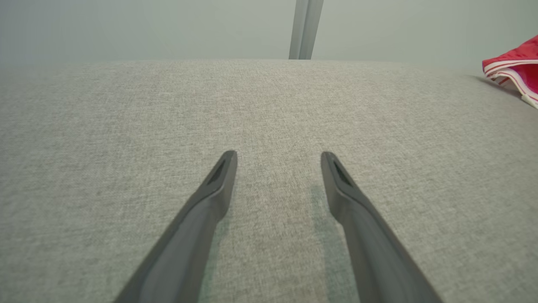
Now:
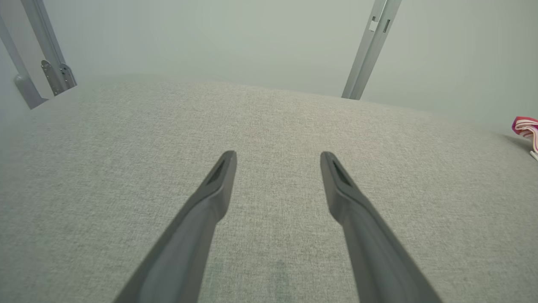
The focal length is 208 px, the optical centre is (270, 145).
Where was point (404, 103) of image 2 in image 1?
[359, 60]
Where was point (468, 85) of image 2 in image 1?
[424, 29]
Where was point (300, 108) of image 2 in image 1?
[212, 83]
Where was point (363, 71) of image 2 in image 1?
[308, 26]
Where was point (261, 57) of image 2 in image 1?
[171, 24]
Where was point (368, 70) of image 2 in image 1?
[313, 24]
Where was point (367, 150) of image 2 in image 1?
[335, 142]
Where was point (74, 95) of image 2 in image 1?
out of view
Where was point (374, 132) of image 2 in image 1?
[339, 104]
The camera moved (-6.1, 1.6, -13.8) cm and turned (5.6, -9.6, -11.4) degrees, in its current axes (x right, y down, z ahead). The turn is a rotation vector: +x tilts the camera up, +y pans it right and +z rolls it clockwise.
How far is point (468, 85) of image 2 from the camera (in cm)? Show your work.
In image 1: (424, 29)
Lens distortion: too large to triangulate
Depth by eye ≈ 69.4 cm
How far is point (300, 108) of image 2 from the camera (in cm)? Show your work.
In image 1: (212, 83)
Lens distortion: small
Without the rotation = (212, 83) rotated by (-5.6, 9.6, 11.4) degrees = (260, 100)
Shift in x = 260 − 300 = -40 px
Pixels from centre = 260 − 270 = -10 px
Depth = (focal length × move right − pixels from centre × move ahead) ÷ shift = (208 × (-6.1) − (-10) × (-13.8)) ÷ (-40) = (-1268.8 − 138) ÷ (-40) = -1406.8 ÷ (-40) = 35.2 cm
